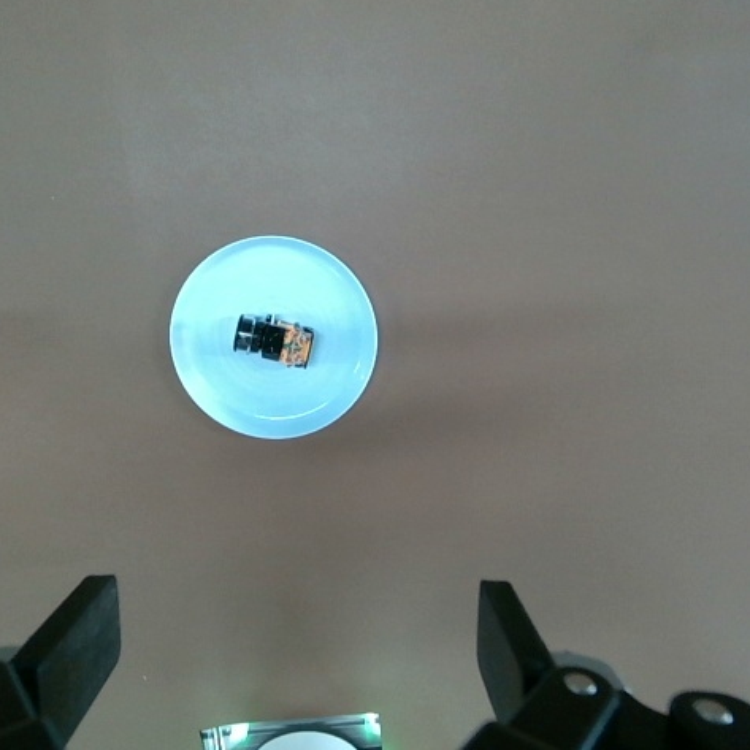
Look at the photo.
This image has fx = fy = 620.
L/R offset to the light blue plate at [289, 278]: Left by 0.035 metres.
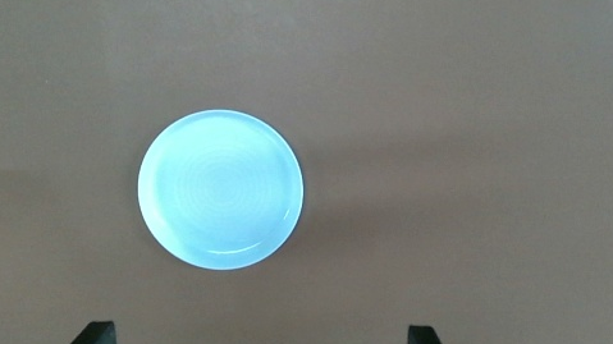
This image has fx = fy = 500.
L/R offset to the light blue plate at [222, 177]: Left by 0.075 metres.
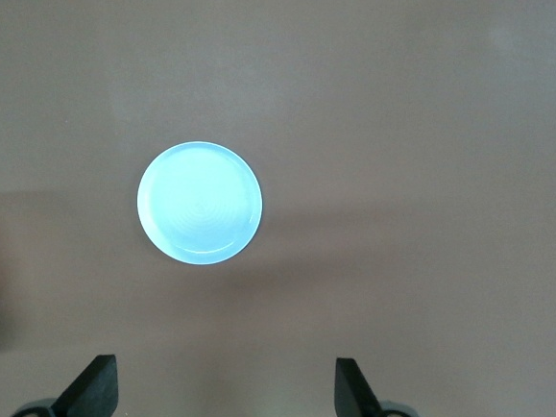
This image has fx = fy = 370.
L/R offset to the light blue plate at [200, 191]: Left by 0.068 metres.
